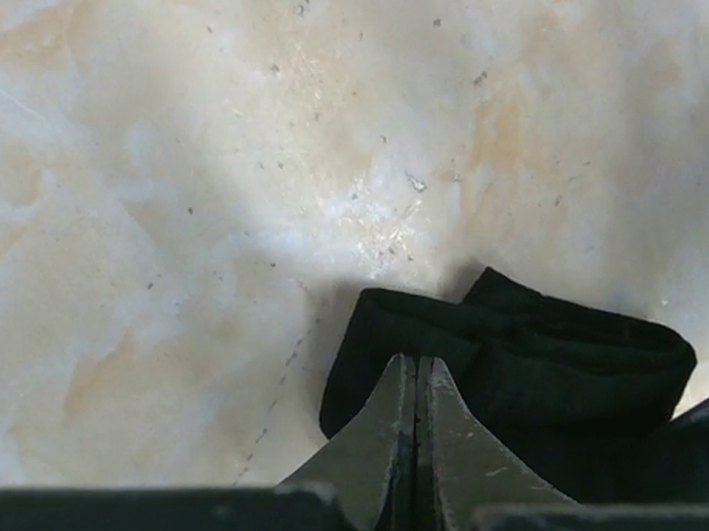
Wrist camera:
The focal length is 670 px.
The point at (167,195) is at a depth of 15 centimetres.
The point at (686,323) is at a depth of 22 centimetres.
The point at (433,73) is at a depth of 17 centimetres.
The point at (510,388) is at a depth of 17 centimetres.
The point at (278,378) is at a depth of 16 centimetres.
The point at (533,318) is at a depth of 18 centimetres.
